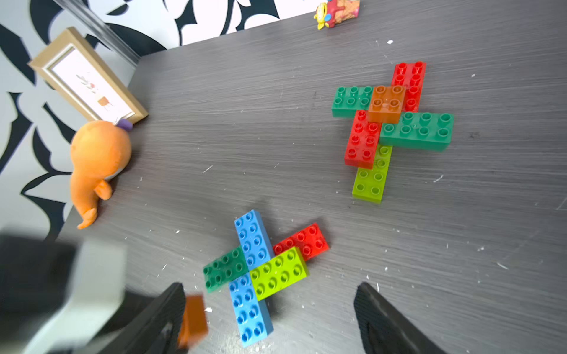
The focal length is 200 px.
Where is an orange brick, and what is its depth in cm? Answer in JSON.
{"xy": [384, 109], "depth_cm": 21.9}
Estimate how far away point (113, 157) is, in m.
0.44
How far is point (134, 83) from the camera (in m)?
0.65
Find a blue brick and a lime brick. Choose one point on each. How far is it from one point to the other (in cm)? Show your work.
Blue brick: pixel (251, 310), depth: about 22.2 cm
Lime brick: pixel (284, 269), depth: about 22.5 cm
Gap in the image plane: about 5.6 cm
Depth gap = 22.5 - 22.2 = 0.3 cm
Total distance = sqrt(gap in the image plane^2 + depth gap^2) = sqrt(5.6^2 + 0.3^2) = 5.6 cm
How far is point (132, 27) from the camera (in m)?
0.59
